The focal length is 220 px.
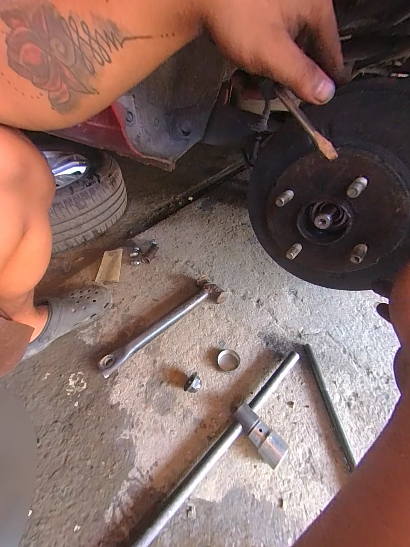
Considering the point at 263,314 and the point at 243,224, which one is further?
the point at 243,224

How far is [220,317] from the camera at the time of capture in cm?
56.9

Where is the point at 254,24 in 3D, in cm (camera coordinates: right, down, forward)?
(3.5, -17.5, 15.3)

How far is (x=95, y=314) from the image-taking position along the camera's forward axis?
550 mm

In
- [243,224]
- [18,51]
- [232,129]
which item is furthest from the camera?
[243,224]

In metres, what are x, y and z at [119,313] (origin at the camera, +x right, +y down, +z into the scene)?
(-0.230, 0.107, 0.586)

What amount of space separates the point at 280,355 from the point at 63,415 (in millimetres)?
461

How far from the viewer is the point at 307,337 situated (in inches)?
20.71

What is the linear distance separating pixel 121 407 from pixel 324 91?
54.4 cm

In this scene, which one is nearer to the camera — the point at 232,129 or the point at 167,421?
the point at 167,421

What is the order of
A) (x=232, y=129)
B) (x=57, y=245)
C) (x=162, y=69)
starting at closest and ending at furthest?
1. (x=162, y=69)
2. (x=232, y=129)
3. (x=57, y=245)

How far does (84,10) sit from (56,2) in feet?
0.079

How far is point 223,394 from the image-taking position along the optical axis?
1.456ft

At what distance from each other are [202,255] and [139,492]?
0.575 metres

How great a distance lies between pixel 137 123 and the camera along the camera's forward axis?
441 millimetres

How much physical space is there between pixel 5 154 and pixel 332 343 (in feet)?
2.136

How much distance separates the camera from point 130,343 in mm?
491

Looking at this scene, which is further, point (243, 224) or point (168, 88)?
point (243, 224)

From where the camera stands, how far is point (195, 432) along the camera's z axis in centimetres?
39.8

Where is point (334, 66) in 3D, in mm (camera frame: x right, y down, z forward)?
(120, -191, 201)

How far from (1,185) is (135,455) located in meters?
0.444

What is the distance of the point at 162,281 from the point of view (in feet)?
2.162

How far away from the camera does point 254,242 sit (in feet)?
2.567
